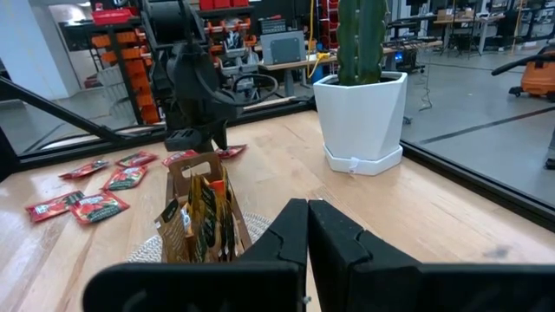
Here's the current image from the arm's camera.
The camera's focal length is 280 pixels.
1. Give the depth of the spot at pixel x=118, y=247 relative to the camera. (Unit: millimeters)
347
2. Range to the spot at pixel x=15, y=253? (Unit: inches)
14.1
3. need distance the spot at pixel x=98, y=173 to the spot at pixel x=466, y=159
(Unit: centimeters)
247.6
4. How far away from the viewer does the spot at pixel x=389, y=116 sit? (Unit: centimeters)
39.9
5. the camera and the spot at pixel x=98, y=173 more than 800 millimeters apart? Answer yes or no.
No.
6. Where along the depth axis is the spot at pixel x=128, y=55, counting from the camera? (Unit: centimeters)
232.7
